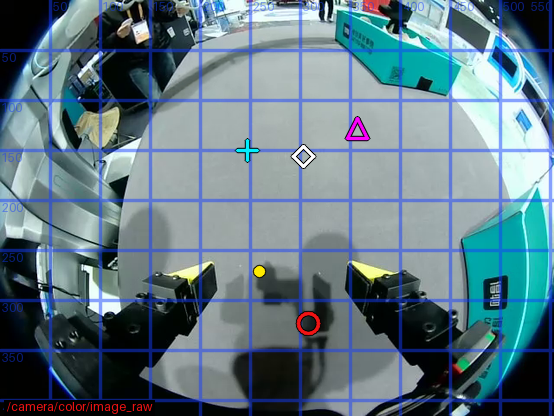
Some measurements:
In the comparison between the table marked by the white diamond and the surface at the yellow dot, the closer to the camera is the surface at the yellow dot.
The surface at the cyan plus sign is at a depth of 11 in.
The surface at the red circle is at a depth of 7 in.
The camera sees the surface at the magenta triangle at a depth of 11 in.
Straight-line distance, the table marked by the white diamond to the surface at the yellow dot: 7 in.
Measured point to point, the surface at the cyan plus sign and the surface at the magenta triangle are 8 in apart.
